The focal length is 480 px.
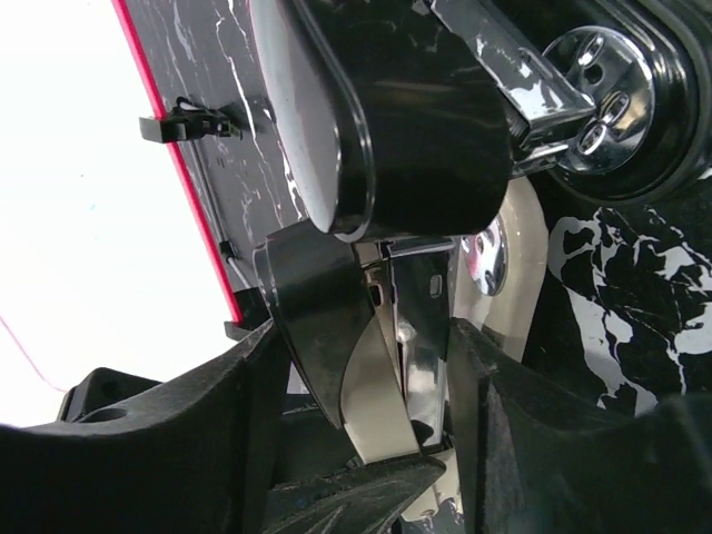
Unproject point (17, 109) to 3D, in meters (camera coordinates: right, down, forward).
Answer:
(-0.227, -0.106, 0.342)

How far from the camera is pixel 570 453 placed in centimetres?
5.2

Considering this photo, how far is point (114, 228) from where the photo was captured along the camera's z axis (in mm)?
371

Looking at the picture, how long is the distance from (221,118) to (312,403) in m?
0.22

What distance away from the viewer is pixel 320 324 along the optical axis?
122mm

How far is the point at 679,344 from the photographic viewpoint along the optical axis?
0.10 metres

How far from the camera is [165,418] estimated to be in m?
0.07

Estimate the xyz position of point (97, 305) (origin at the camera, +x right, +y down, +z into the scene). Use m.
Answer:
(-0.222, 0.033, 0.432)

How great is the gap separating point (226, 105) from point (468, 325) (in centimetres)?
26.3

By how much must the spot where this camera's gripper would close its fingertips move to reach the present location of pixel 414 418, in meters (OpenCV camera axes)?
(0.015, 0.030, 0.006)

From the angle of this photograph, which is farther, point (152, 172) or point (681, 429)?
point (152, 172)

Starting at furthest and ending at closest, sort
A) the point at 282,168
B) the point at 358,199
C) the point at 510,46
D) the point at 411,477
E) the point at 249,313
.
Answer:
the point at 249,313 > the point at 282,168 > the point at 411,477 > the point at 510,46 > the point at 358,199

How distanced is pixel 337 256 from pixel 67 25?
0.895ft

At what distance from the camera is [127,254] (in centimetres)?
38.2

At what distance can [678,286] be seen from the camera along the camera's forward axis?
0.327 ft

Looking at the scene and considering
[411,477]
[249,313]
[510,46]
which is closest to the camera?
[510,46]

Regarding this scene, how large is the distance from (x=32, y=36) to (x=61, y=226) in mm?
143

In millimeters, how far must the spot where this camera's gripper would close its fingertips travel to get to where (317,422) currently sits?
44

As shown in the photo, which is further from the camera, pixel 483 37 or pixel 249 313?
pixel 249 313

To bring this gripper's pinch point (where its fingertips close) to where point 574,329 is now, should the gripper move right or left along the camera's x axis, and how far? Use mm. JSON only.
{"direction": "right", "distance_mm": 58}

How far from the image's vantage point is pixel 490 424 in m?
0.09

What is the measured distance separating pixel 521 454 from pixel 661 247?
0.198 ft

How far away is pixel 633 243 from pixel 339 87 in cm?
8.1

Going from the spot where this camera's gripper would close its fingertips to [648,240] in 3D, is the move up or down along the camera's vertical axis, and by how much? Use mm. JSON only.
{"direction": "up", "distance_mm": 25}

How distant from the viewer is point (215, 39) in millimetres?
303

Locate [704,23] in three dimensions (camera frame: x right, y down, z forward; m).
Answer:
(0.061, -0.042, 0.079)

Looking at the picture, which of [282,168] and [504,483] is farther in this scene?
[282,168]
